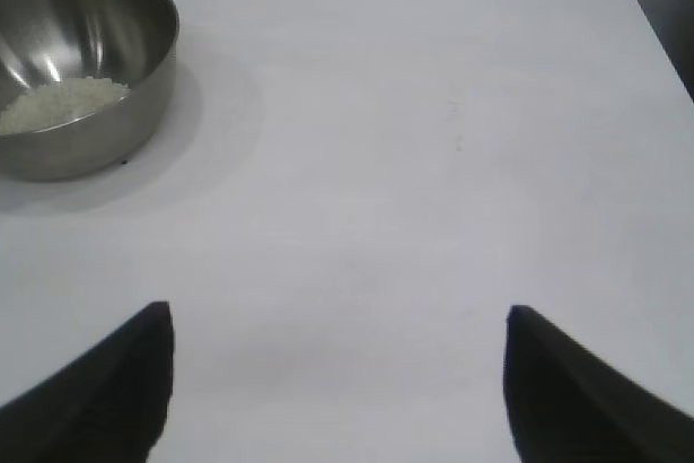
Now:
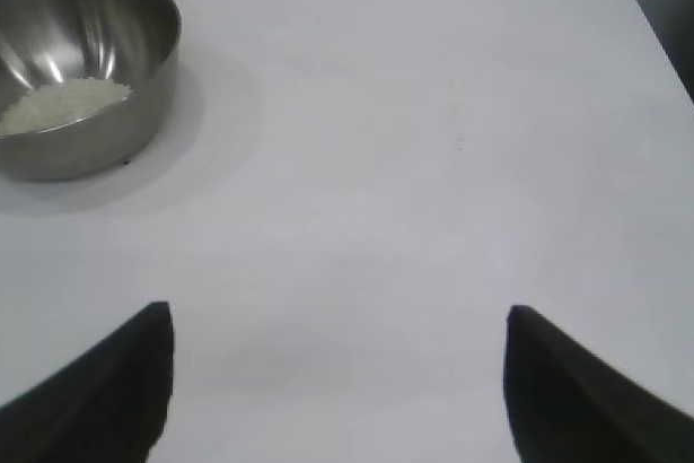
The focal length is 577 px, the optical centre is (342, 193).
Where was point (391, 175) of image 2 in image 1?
[389, 174]
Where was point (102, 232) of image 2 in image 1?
[100, 231]
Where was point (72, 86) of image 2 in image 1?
[70, 85]
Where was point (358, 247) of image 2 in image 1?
[357, 247]
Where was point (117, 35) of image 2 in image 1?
[116, 35]
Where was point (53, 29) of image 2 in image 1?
[51, 30]
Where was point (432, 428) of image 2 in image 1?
[431, 428]
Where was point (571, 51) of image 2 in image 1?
[570, 50]
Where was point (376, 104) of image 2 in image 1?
[375, 103]
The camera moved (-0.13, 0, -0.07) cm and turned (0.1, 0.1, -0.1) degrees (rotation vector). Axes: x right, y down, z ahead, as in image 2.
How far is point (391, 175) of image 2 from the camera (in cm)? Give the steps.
In image 1: (389, 174)
Lens distortion: small
Without the rotation = (389, 174) rotated by (-0.1, -0.1, 0.1) degrees = (388, 175)
Disparity in x = 388 − 391 = -3 px, too small to triangulate
Depth ≈ 43.1 cm
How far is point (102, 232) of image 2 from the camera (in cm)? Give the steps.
In image 1: (100, 231)
Lens distortion: small
Without the rotation = (100, 231) rotated by (-0.1, -0.1, 0.1) degrees = (99, 232)
Disparity in x = 99 − 102 = -3 px, too small to triangulate
Depth ≈ 39.8 cm
